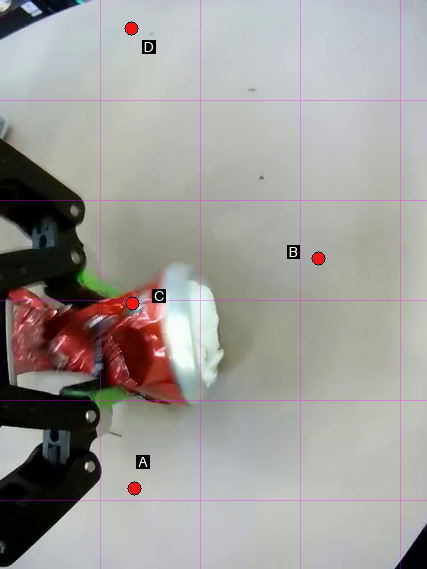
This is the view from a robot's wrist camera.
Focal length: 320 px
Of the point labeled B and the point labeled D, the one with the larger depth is the point labeled D.
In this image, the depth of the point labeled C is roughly 4.3 inches.
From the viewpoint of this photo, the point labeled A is 5.6 inches away.
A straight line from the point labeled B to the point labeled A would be 5.7 inches long.
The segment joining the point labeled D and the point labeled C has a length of 8.0 inches.
